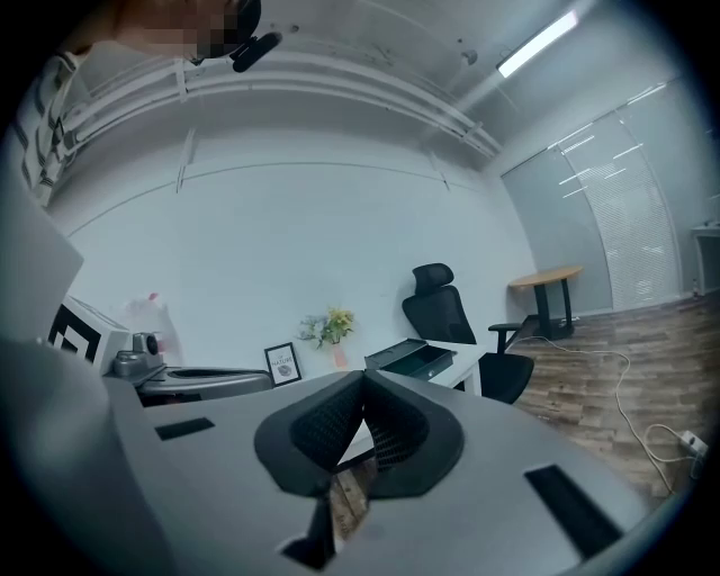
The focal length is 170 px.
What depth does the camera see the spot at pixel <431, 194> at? 152.8 cm
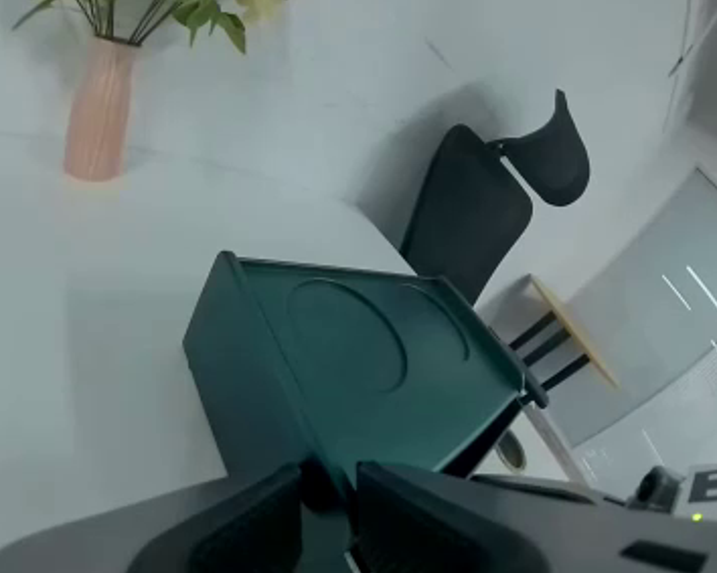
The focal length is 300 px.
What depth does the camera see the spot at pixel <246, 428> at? 12.9 cm
